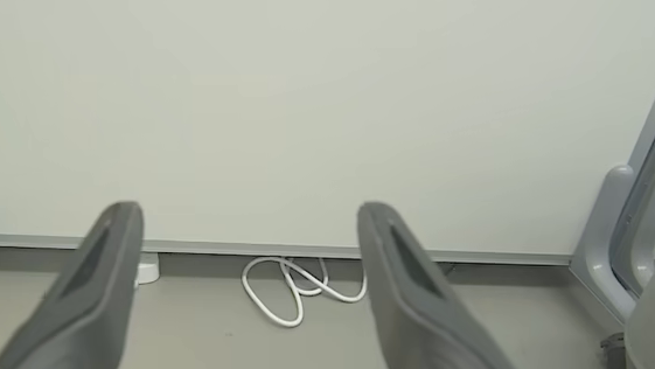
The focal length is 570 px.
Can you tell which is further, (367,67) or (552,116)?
(552,116)

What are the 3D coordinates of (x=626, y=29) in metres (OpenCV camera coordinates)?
(0.383, -0.199, 0.763)

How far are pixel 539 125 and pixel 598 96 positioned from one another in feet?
0.276

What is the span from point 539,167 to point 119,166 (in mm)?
593

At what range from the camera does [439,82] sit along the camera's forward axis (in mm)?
759

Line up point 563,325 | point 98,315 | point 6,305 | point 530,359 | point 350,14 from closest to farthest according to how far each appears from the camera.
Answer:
point 98,315, point 350,14, point 6,305, point 530,359, point 563,325

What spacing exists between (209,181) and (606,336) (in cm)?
63.6

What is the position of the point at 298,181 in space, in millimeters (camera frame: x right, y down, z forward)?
(-41, -4, 802)

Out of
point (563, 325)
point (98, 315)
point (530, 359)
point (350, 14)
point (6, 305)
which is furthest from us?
point (563, 325)

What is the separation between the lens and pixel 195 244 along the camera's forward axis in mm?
828

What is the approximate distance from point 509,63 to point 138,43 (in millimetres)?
473

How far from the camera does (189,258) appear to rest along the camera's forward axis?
0.914m

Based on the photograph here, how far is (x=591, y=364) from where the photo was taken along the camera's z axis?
2.748ft

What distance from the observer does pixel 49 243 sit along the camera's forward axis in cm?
79.1

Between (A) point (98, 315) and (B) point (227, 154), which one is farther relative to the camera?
(B) point (227, 154)

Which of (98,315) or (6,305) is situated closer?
(98,315)

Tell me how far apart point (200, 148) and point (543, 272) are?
63.1cm

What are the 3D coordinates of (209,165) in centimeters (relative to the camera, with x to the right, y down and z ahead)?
(-16.1, -2.6, 77.0)

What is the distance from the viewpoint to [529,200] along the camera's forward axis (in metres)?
0.876

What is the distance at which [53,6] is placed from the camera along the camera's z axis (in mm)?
637

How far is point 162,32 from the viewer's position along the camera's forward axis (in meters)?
0.671

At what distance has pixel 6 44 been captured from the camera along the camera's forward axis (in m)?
0.649

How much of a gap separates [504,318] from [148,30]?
0.662 m
